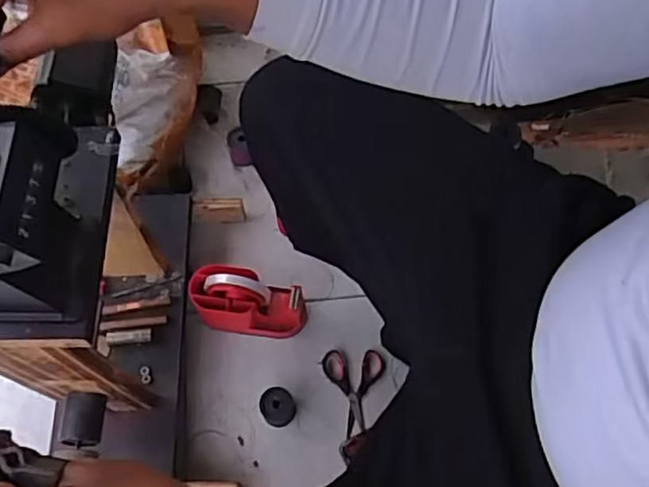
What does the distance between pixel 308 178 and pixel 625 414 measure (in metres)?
0.36

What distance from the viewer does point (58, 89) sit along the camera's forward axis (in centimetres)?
56.8

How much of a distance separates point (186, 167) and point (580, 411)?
27.85 inches

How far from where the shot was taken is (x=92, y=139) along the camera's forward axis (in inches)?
22.45

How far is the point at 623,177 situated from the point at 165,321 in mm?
730

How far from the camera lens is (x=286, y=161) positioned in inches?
25.76

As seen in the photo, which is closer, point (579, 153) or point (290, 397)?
point (290, 397)

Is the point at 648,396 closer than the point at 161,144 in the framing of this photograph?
Yes

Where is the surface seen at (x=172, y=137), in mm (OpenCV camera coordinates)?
(-226, -158, 942)

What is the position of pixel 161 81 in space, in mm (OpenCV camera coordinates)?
(-235, -234, 918)

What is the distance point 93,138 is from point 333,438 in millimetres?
491

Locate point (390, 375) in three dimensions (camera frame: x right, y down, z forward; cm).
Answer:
(9.1, 18.2, 87.0)

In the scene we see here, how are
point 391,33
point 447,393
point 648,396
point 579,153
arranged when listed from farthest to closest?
point 579,153 → point 447,393 → point 391,33 → point 648,396

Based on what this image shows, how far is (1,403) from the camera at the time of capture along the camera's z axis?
85.4cm

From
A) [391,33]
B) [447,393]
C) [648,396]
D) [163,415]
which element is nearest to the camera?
[648,396]

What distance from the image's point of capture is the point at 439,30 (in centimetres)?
46.0

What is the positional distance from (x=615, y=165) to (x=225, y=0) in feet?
2.59

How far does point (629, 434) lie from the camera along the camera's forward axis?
0.40m

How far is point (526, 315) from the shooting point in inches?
22.17

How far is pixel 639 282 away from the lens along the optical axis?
1.317ft

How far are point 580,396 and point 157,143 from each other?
690mm

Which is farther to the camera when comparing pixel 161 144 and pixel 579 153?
pixel 579 153

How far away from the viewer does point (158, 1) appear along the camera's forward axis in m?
0.41
